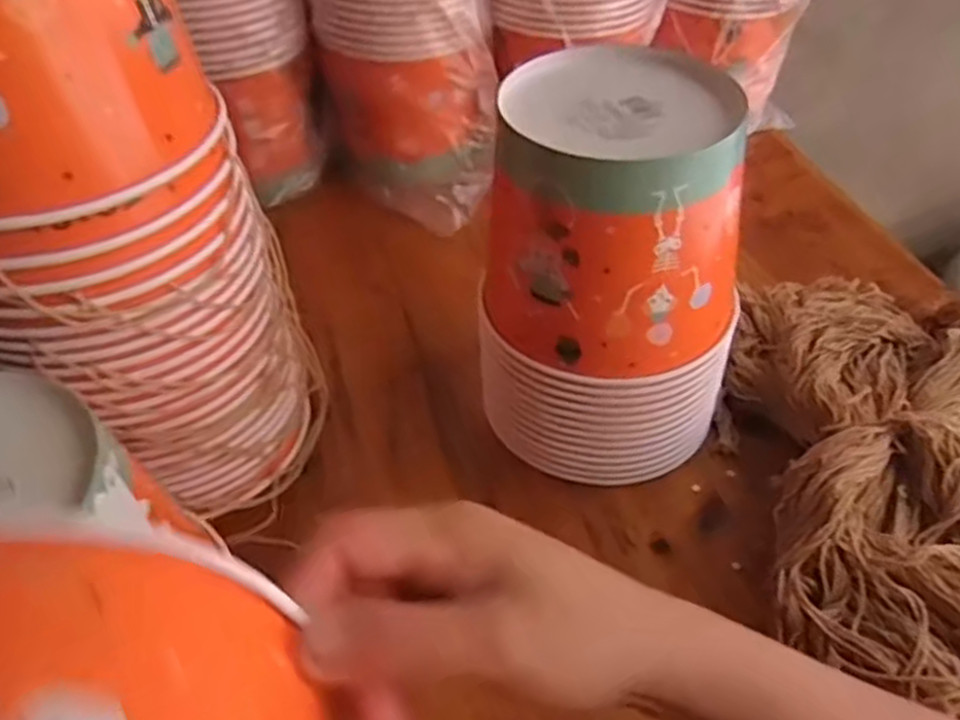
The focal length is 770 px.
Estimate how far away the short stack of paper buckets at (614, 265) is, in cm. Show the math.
Edge pixels: (628, 43), (592, 484)
True size ≈ 27.1 cm
Size in the image = √((628 - 592)² + (484 - 43)²) = 442 px
Depth = focal length · true size / size in the image = 770 · 27.1 / 442 = 47.2 cm
